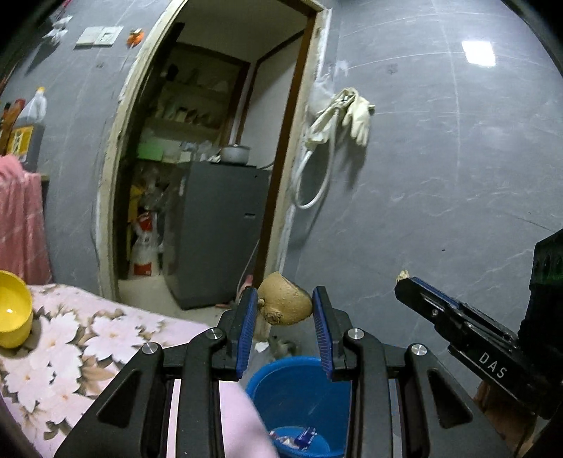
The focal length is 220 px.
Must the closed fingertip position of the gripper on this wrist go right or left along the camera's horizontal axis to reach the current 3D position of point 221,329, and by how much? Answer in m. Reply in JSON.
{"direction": "left", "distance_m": 0.026}

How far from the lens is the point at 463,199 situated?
457 mm

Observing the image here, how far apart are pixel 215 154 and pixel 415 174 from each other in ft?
5.68

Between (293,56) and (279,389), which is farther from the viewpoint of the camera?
(293,56)

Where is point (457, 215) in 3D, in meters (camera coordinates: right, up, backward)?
(0.509, 0.064, -0.475)

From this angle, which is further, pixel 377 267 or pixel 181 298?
pixel 181 298

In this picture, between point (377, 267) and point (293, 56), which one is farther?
point (293, 56)

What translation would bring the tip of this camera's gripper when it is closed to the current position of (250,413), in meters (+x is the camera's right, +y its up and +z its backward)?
(-0.044, -0.208, -0.093)

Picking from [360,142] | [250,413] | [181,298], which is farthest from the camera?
[181,298]

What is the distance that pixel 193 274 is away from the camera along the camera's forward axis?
1.13 m

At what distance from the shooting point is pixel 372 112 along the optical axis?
70.2 centimetres

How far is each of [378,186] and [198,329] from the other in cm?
70.1

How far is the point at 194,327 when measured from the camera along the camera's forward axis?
14.71 inches

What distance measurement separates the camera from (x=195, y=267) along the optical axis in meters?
1.12

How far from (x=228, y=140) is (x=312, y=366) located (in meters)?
1.92

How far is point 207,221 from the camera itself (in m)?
1.10

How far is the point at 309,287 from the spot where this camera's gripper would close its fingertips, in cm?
85.9

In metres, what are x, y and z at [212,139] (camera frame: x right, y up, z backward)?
(-0.677, 0.945, -1.857)

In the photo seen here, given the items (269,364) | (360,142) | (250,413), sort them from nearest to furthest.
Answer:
(250,413) < (269,364) < (360,142)

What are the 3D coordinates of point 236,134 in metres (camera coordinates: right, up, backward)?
(-0.415, 0.939, -1.784)

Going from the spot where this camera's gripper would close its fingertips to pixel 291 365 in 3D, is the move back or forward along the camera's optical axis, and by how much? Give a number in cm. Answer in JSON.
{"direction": "forward", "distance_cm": 29.5}

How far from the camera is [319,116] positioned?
76.5 cm

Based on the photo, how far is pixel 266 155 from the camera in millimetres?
1379

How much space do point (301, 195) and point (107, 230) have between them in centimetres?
77.9

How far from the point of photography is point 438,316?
10.6 cm

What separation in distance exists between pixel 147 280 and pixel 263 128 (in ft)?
4.61

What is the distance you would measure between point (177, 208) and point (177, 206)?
16mm
